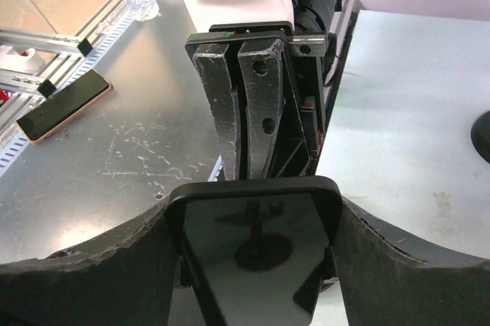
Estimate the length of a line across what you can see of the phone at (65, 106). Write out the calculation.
Physical span ≈ 16.1 cm
Edges: (25, 134), (104, 79)
Span in pixels = √((104 − 25)² + (134 − 79)²) = 96 px
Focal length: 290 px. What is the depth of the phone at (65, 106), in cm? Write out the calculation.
Depth = focal length × physical span / span in pixels = 290 × 16.1 / 96 = 48.6 cm
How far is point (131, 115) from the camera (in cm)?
50.1
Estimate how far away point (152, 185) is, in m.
0.425
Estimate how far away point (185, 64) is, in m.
0.557
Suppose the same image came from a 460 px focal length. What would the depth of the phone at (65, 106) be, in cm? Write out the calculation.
Depth = focal length × physical span / span in pixels = 460 × 16.1 / 96 = 77.1 cm
